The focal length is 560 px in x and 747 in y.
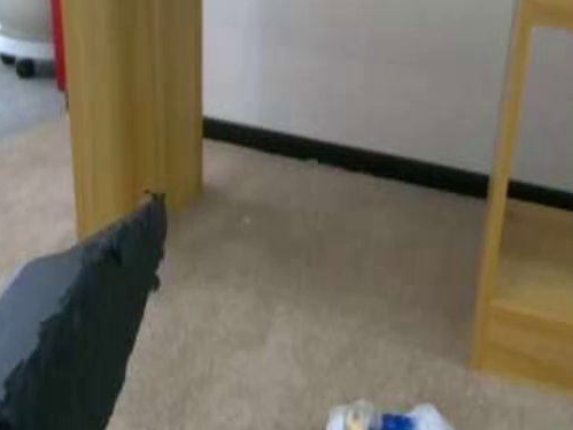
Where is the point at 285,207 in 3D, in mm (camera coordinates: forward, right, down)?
(1231, 1, -12)

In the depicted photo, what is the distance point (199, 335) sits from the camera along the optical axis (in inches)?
33.76

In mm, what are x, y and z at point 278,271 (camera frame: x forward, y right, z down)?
(1014, -12, 78)

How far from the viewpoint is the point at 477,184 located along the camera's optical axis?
132.1 cm

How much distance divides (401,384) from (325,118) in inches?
29.83

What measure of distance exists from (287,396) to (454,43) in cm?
82.3

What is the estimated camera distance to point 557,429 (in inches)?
27.71

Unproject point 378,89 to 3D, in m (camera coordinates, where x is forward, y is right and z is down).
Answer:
(1.371, 0.232, -0.236)

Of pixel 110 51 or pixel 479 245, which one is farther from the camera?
pixel 479 245

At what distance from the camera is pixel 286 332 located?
86.8 cm

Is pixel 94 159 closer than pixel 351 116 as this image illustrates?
Yes

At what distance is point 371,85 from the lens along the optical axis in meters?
1.375

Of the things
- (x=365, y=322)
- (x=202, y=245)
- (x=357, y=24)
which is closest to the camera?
(x=365, y=322)

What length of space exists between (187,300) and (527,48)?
1.950 feet

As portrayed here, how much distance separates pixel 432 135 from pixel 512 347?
64.5 cm

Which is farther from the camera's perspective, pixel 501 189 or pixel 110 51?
pixel 110 51

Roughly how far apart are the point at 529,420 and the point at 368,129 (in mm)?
787

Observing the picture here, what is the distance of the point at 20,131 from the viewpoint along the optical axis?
5.041ft

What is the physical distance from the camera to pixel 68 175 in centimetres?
131.5

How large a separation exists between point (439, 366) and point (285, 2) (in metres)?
0.861

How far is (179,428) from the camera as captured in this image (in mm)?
703

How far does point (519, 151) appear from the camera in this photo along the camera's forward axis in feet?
4.184

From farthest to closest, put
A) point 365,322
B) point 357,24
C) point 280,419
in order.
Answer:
point 357,24, point 365,322, point 280,419
